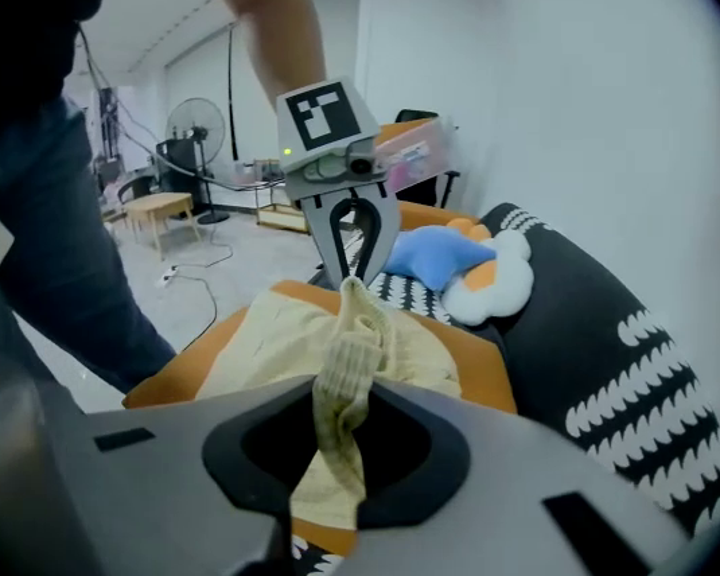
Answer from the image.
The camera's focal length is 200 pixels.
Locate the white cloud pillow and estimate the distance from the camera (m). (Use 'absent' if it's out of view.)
(501, 287), 0.44 meters

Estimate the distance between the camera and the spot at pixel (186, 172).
About 1.83 meters.

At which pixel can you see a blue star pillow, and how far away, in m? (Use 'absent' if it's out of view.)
(434, 255), 0.55 meters

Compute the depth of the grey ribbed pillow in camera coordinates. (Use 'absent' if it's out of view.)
absent

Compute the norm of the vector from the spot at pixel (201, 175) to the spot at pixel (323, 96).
About 3.05 meters.

